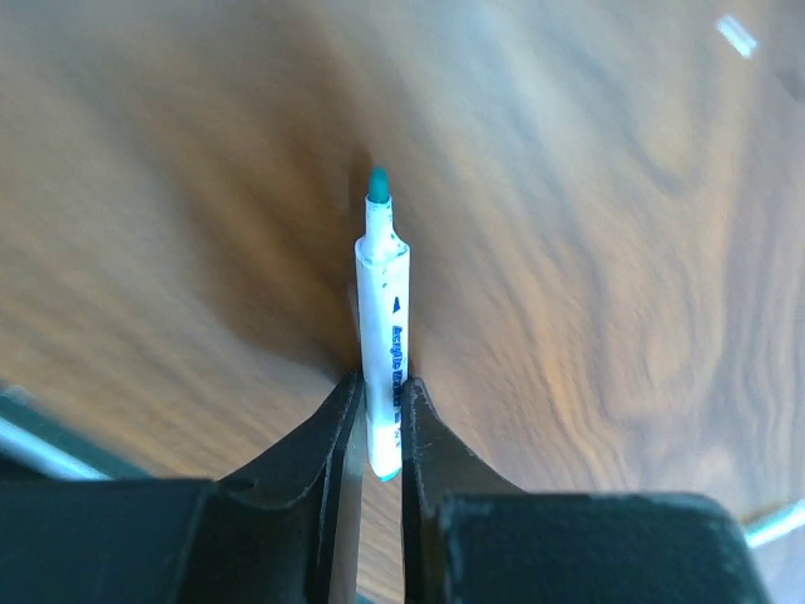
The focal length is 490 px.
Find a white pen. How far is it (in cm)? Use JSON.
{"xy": [381, 254], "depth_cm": 10.5}
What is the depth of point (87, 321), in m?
0.119
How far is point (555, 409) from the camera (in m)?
0.175
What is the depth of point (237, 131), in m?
0.096
